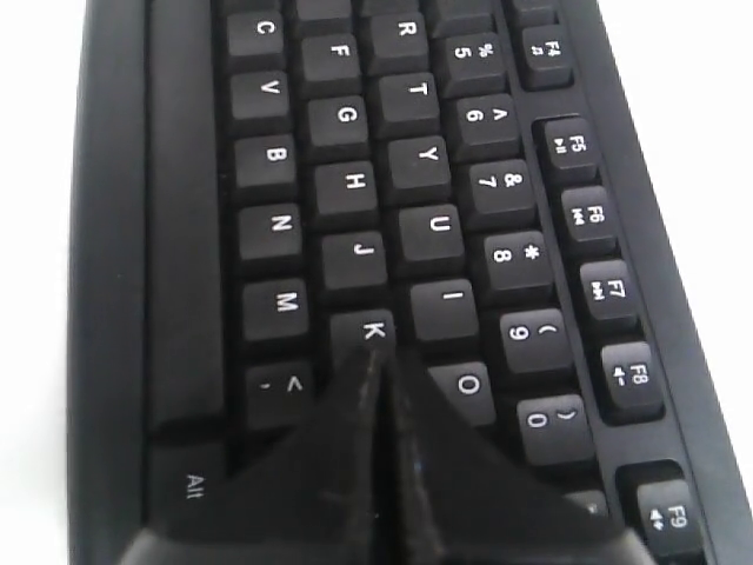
Q: the move, not forward, that aims the claw at the space bar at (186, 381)? [inches] Answer in a sentence.
A: To center the space bar on the tool axis, the gripper moves 1.7 inches to the left and 0.2 inches up.
Q: find the forward offset of the space bar from the fingertips along the tool axis
[inches] Answer in a sentence.
A: To be level with the space bar, the gripper must still advance 0.3 inches.
